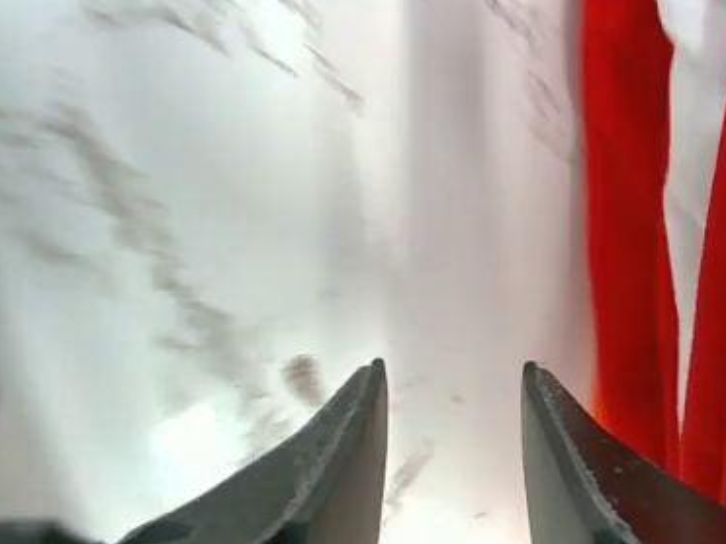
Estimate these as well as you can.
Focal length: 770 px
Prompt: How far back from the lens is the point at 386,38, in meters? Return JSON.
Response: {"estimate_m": 0.163}

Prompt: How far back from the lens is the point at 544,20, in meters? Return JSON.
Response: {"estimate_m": 0.179}

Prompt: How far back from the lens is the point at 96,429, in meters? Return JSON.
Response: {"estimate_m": 0.155}

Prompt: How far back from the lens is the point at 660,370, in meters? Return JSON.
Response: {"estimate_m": 0.181}

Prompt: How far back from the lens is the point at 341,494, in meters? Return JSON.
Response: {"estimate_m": 0.101}

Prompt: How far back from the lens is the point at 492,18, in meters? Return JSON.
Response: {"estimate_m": 0.173}

